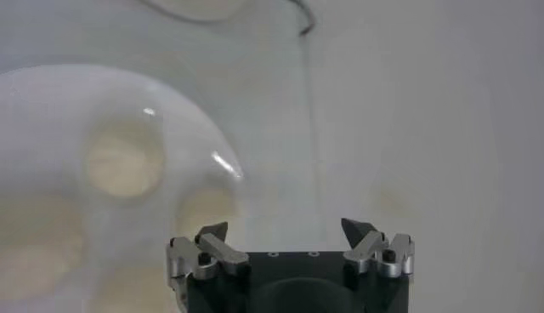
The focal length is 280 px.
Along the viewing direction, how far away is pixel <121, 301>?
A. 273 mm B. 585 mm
A.
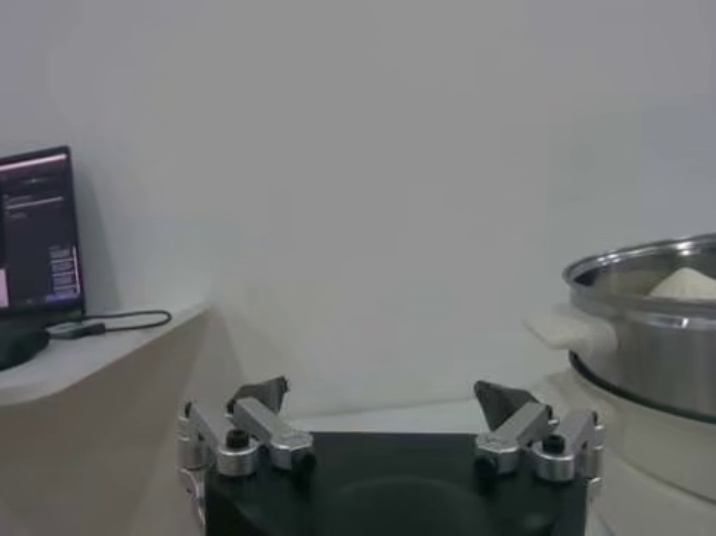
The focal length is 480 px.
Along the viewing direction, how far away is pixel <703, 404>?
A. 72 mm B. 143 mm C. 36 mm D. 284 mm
D.
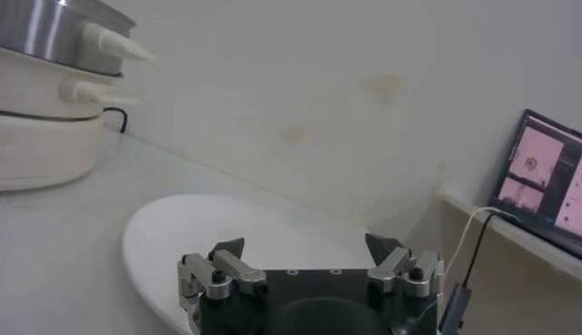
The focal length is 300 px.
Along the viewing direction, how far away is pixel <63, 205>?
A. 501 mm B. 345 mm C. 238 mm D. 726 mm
B.
